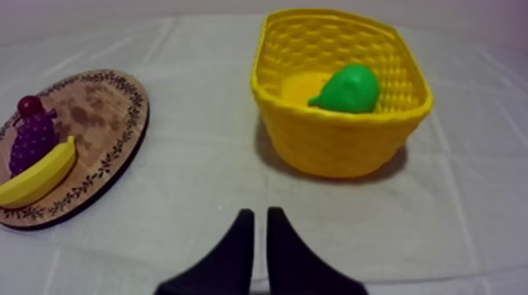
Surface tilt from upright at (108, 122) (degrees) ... 80
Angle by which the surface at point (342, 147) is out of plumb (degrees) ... 8
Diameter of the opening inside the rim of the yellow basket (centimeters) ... 21.4
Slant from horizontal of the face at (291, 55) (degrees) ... 76
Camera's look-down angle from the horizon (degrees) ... 49
